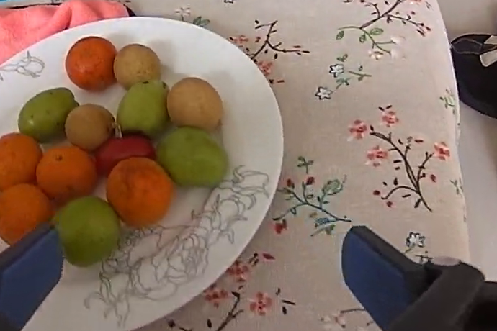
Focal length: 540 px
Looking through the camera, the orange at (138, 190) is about 24 cm away.
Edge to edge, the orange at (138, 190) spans 3 cm.
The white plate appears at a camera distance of 24 cm.
